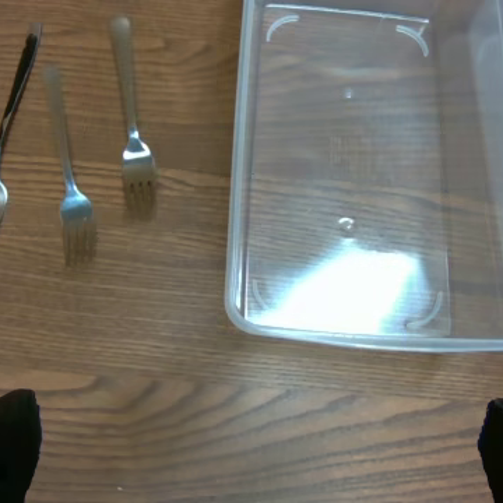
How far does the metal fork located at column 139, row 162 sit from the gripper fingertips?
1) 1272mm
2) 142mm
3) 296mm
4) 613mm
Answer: 3)
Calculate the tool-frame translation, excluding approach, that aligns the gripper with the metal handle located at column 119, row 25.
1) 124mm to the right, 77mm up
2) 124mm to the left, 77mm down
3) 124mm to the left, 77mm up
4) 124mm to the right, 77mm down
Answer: 3)
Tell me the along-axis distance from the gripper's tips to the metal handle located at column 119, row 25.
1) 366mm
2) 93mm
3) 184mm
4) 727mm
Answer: 1)
